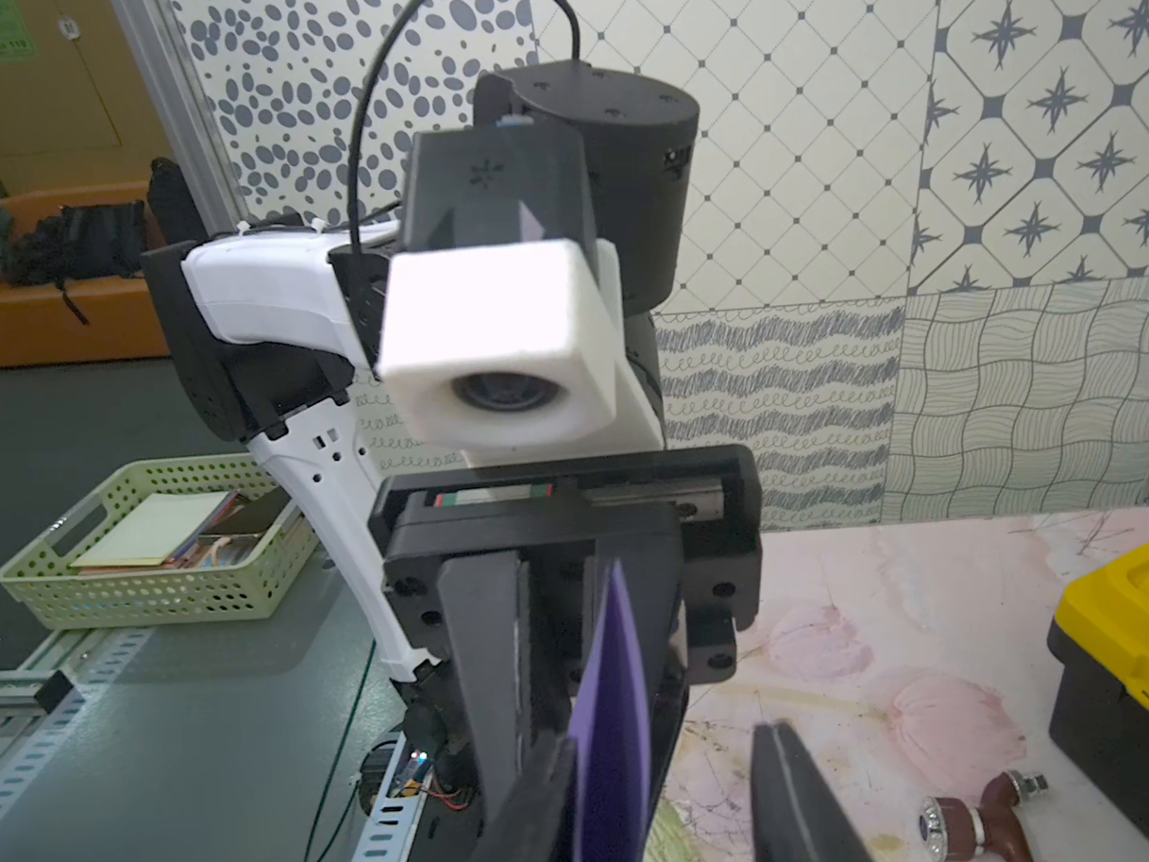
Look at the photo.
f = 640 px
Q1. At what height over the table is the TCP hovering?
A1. 439 millimeters.

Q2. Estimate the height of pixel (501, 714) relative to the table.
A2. 415 millimeters.

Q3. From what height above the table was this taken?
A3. 531 millimeters.

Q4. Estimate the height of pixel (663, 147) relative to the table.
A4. 496 millimeters.

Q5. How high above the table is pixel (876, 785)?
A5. 0 millimeters.

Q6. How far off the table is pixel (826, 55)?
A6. 476 millimeters.

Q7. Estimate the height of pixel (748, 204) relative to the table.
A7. 357 millimeters.

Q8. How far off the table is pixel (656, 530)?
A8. 429 millimeters.

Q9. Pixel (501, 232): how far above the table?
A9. 504 millimeters.

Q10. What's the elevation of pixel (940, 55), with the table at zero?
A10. 468 millimeters.

